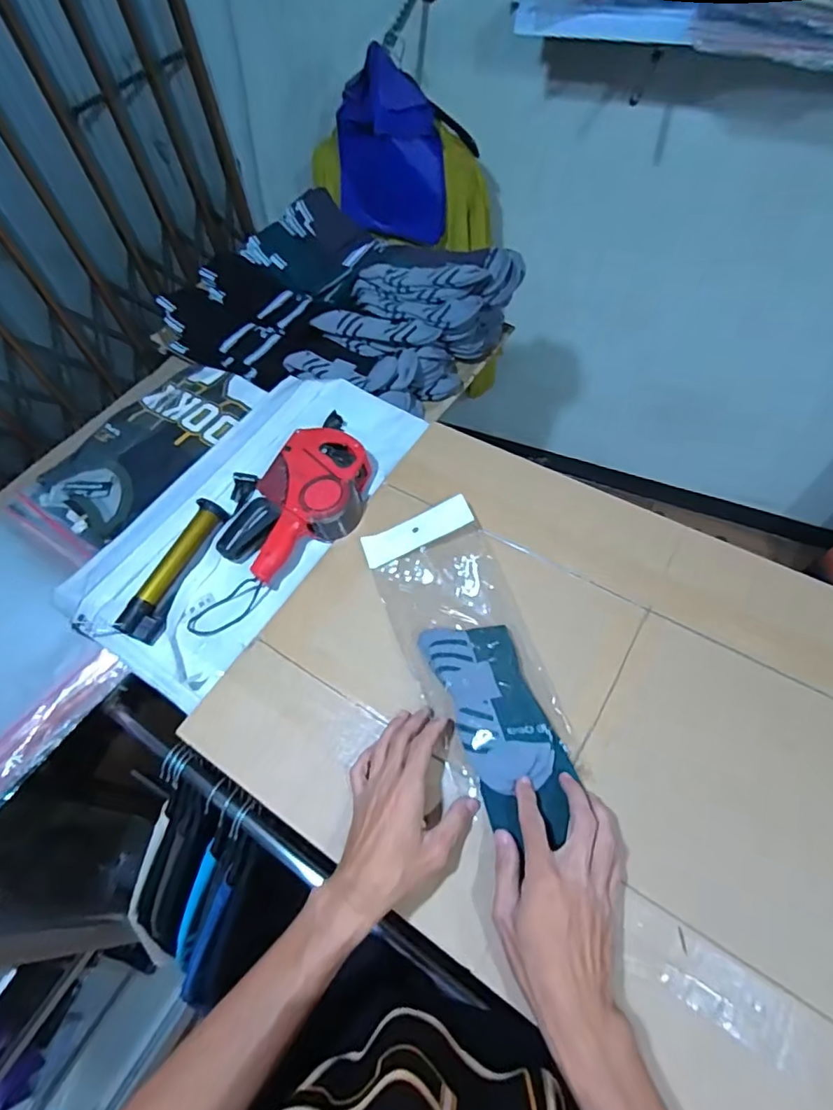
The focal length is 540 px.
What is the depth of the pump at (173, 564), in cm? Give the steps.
Endpoints: (220, 506), (131, 636)
True span ≈ 19.2 cm
Apparent span = sqrt((220 - 131)^2 + (636 - 506)^2) = 158 px
Depth = focal length * true span / apparent span = 540 * 19.2 / 158 = 65.6 cm
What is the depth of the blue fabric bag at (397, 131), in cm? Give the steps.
Endpoints: (379, 43), (389, 237)
True span ≈ 41.9 cm
Apparent span = sqrt((389 - 379)^2 + (237 - 43)^2) = 194 px
Depth = focal length * true span / apparent span = 540 * 41.9 / 194 = 116.6 cm
